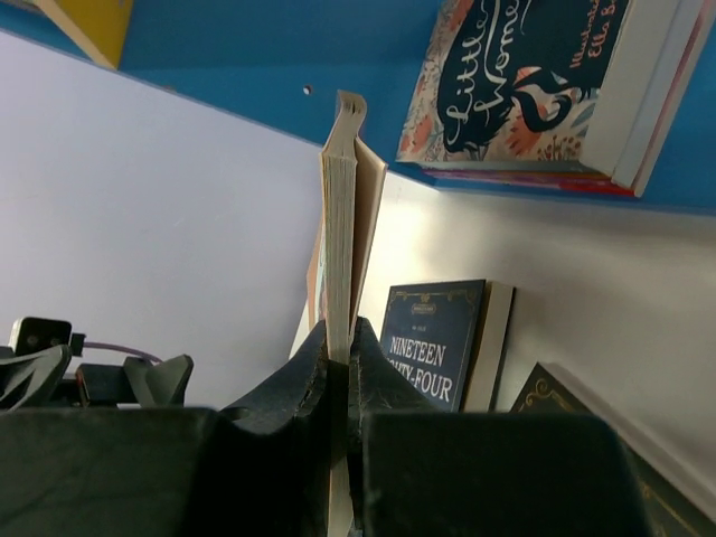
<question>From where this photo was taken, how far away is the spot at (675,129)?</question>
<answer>19 centimeters</answer>
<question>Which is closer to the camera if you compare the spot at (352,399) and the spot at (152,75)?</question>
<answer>The spot at (352,399)</answer>
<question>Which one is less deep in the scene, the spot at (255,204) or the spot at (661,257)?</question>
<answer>The spot at (661,257)</answer>
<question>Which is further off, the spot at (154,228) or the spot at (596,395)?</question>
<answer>The spot at (154,228)</answer>
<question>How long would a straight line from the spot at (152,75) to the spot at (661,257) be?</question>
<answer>32 centimeters</answer>
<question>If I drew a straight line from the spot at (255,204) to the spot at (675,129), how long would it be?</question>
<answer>56 centimeters</answer>
